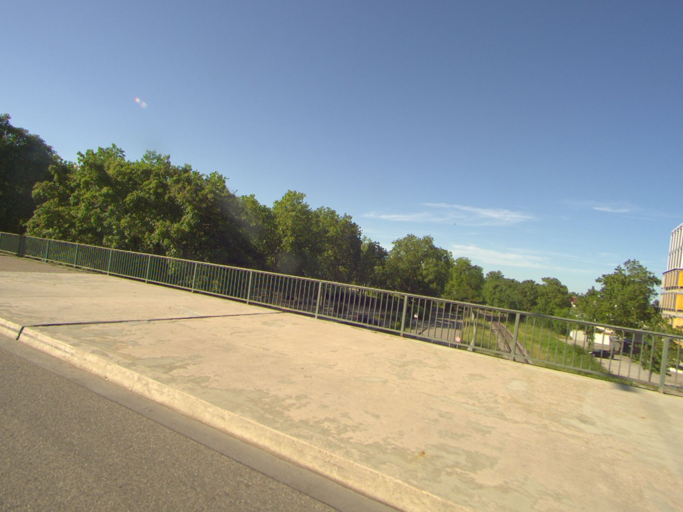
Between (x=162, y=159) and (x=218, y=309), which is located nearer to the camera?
(x=218, y=309)

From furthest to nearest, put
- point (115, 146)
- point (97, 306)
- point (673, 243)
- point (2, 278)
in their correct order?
point (673, 243)
point (115, 146)
point (2, 278)
point (97, 306)

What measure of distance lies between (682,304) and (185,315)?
78447mm

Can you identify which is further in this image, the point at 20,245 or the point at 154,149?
the point at 154,149

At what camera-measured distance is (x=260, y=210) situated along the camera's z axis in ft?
179

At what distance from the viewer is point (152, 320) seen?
7743mm

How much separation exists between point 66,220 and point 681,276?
262ft

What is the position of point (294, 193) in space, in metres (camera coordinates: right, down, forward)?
(-6.17, -7.75, 55.04)

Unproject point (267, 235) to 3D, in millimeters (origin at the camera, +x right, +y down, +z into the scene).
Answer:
(-9517, -2556, 54030)

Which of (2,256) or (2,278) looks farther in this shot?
(2,256)

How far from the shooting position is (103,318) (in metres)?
7.32

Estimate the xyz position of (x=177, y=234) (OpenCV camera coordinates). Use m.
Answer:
(-6.67, -0.81, 17.03)

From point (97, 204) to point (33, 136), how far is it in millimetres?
17624

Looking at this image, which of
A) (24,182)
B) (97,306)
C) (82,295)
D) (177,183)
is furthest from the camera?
(24,182)

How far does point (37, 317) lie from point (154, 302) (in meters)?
3.30

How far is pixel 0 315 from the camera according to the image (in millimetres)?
6551

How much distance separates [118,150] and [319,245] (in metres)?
26.6

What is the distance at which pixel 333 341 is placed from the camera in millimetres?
7874

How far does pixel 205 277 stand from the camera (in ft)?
56.7

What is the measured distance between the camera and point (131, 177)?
19.8 m

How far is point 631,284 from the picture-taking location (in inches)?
3114

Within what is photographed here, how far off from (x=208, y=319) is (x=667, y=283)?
3414 inches

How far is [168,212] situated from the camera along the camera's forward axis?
19334 mm
